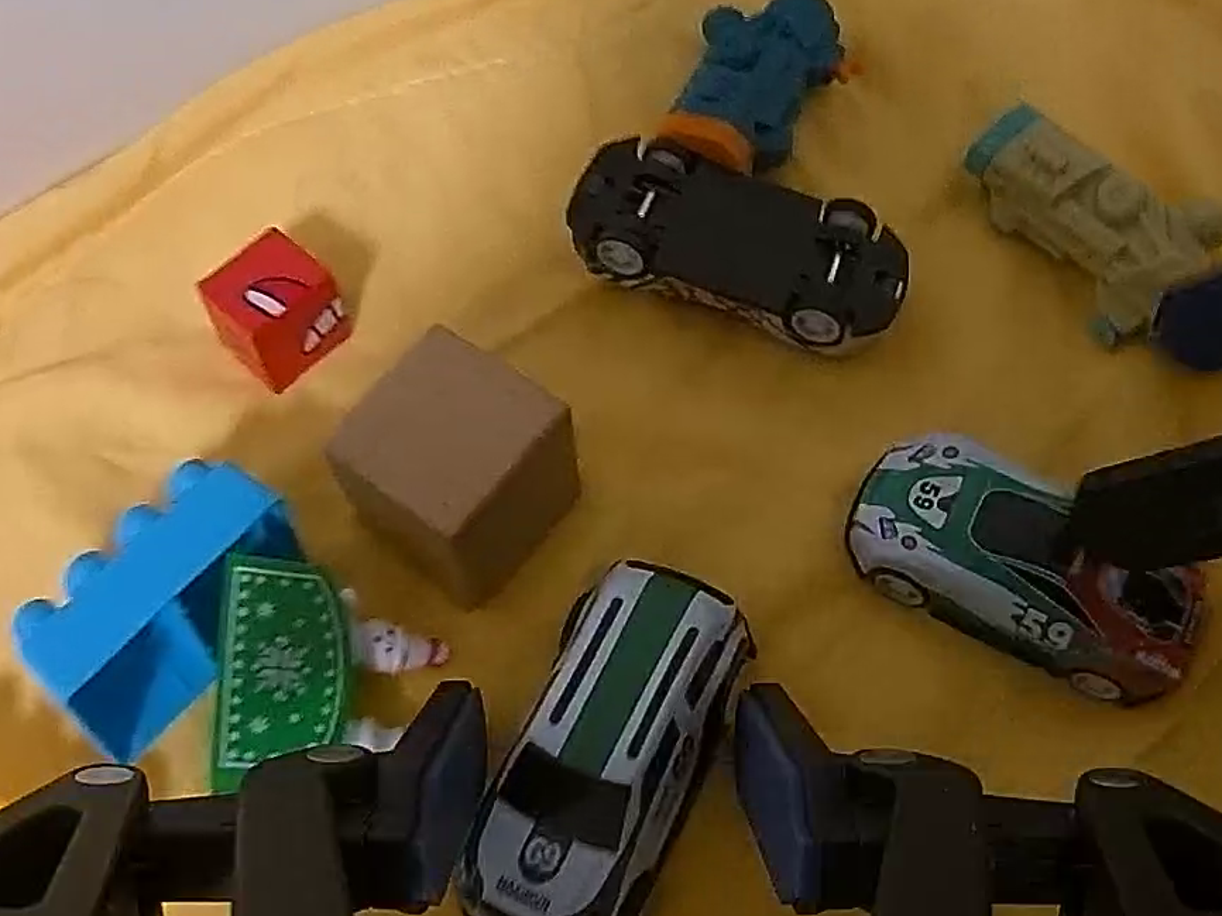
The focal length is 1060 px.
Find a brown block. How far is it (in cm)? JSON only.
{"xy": [456, 463], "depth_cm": 15.9}
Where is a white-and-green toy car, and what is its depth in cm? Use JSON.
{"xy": [601, 772], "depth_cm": 14.1}
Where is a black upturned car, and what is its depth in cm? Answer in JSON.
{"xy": [735, 246], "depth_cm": 19.2}
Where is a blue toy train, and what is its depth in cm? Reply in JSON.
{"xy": [758, 74], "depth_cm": 21.1}
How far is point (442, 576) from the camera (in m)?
0.171
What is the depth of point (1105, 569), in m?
0.155
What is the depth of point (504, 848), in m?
0.141
